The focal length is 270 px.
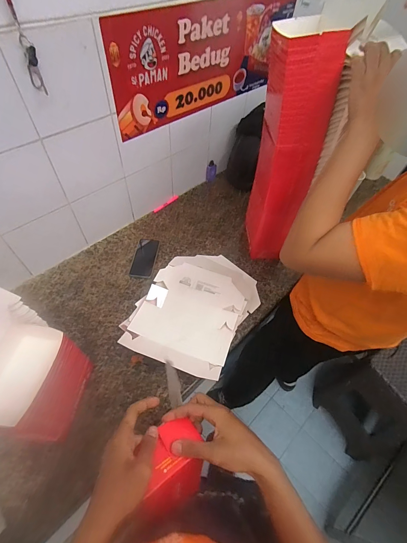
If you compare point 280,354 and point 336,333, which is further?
point 280,354

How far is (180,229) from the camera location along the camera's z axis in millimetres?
1069

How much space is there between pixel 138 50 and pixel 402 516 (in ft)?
6.636

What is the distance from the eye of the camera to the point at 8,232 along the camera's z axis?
75.3 cm

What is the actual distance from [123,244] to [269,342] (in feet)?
3.139

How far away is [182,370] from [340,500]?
1.156 meters

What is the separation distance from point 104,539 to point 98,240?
854mm

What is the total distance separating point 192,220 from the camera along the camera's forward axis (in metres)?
1.104

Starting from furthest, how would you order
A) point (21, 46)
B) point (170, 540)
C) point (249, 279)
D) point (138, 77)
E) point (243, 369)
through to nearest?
point (243, 369), point (249, 279), point (138, 77), point (21, 46), point (170, 540)

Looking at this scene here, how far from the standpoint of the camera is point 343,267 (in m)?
0.511

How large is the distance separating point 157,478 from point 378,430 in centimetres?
134.3

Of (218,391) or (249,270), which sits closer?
(249,270)

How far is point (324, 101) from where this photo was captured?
1.919ft

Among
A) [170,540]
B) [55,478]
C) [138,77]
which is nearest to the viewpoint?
[170,540]

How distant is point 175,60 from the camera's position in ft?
2.575

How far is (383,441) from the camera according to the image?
1.252 meters

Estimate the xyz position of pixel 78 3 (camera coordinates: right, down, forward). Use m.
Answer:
(-0.254, -0.545, 0.553)

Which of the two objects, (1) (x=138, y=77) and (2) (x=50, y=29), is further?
(1) (x=138, y=77)

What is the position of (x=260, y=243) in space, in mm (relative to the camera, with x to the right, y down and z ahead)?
(200, -97, 952)

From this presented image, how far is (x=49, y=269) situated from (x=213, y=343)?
0.609 metres

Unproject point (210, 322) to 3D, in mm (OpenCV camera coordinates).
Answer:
(20, 153, 817)

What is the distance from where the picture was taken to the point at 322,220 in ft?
1.725

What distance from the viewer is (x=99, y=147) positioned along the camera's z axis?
0.788 metres
